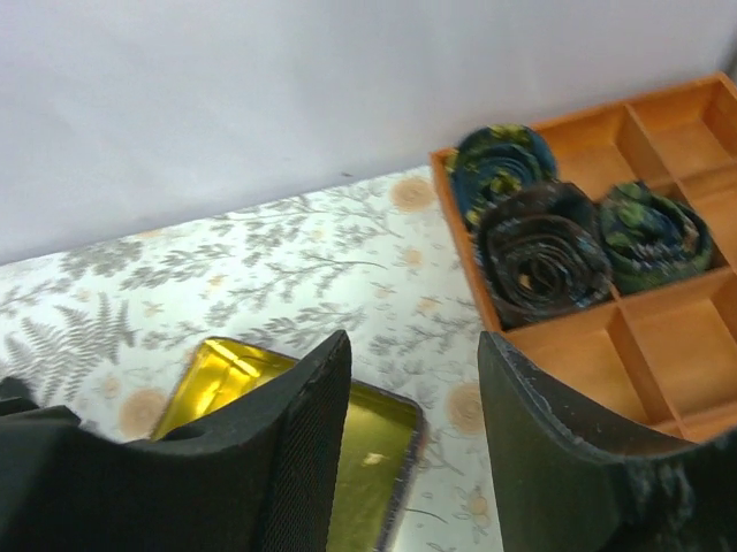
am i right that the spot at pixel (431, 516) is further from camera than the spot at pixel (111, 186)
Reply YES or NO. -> NO
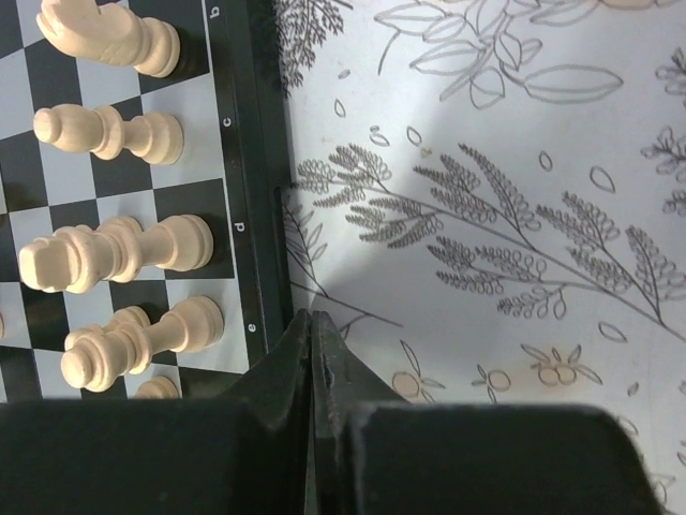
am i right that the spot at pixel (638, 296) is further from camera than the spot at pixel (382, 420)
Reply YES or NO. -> YES
